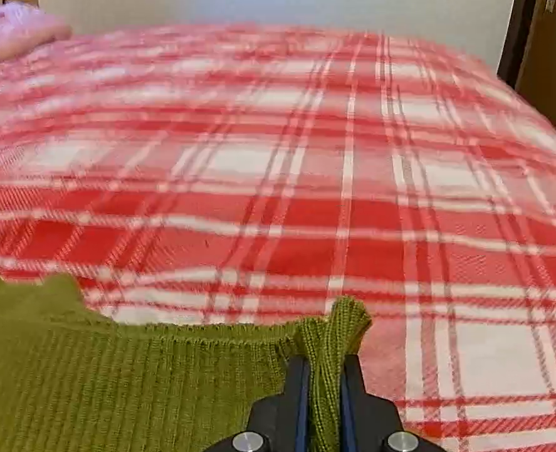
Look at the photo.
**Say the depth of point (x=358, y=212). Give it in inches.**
9.2 in.

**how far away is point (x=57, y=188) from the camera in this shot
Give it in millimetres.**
255 mm.

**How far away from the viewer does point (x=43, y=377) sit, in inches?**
5.0 in.

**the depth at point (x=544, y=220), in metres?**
0.229 m.

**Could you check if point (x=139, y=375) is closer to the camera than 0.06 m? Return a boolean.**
False

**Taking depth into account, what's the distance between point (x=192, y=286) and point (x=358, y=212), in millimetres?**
111 mm.

